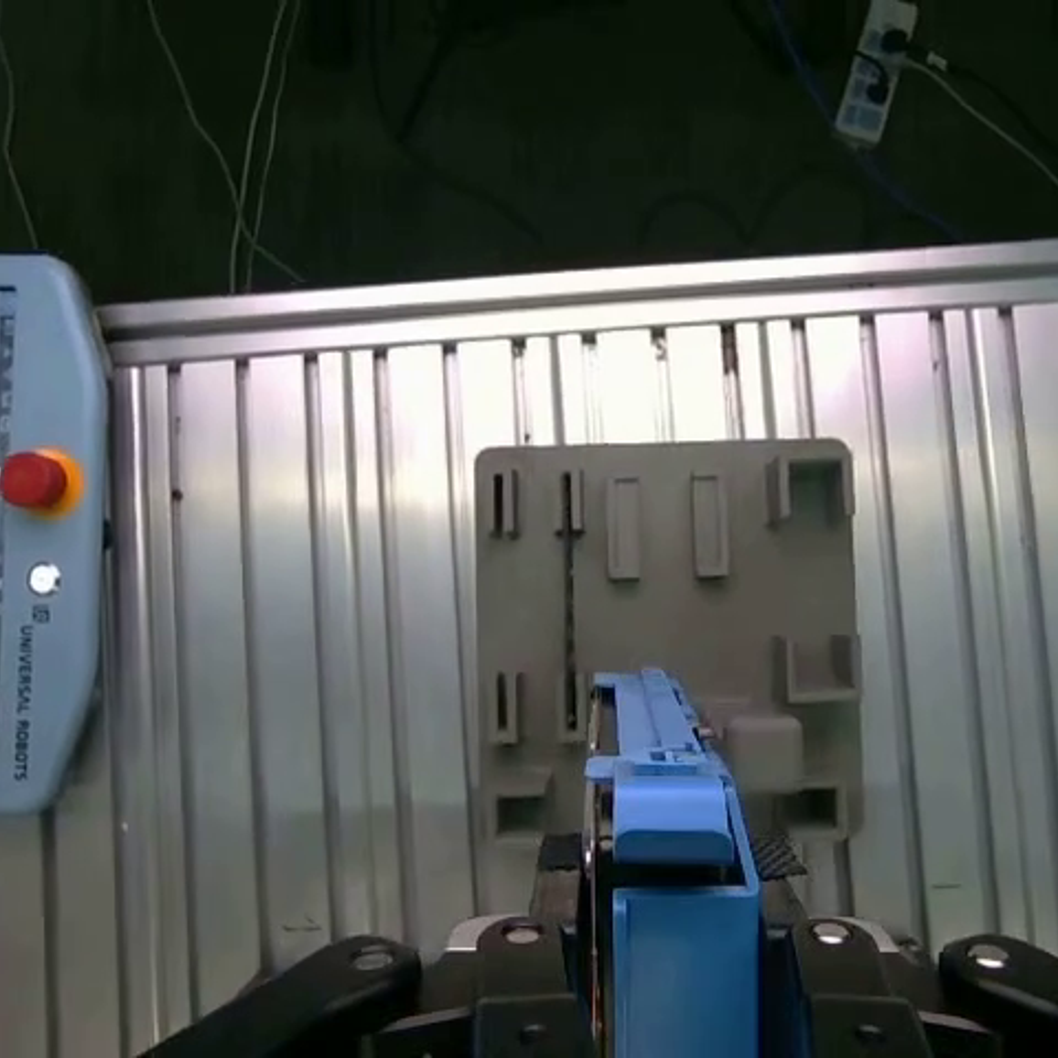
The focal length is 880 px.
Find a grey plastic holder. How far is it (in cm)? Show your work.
Position in the image: (713, 549)
Edge pixels: (480, 645), (857, 637)
Size in the image = sqrt((857 - 480)**2 + (645 - 637)**2) = 377 px
Real size ~ 20.0 cm
Distance from the camera = focal length * real size / size in the image = 880 * 20.0 / 377 = 46.7 cm
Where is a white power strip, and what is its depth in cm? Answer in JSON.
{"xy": [860, 120], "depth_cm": 135.4}
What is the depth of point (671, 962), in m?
0.121
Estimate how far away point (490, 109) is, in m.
1.375
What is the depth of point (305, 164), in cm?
137.9
